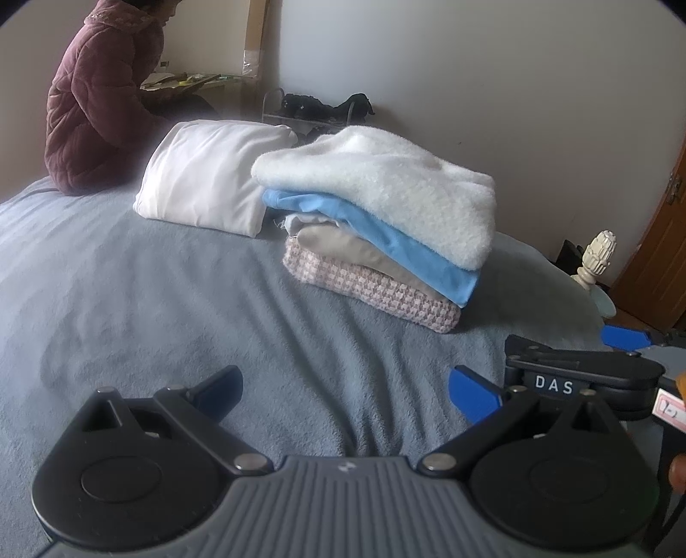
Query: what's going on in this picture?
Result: A gripper is facing a bed with a stack of folded fabrics and a white pillow on it, while a person in a puffy jacket sits at the far edge.
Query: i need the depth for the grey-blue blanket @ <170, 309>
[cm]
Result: 36.9cm
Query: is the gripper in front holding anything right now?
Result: No, its jaws are open with nothing between them.
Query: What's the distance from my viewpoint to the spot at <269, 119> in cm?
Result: 145.1cm
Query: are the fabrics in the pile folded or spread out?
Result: They're folded and stacked on top of each other.
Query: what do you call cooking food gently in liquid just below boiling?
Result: simmering
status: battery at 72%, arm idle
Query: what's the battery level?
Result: 72%
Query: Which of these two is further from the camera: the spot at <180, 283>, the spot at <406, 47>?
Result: The spot at <406, 47>
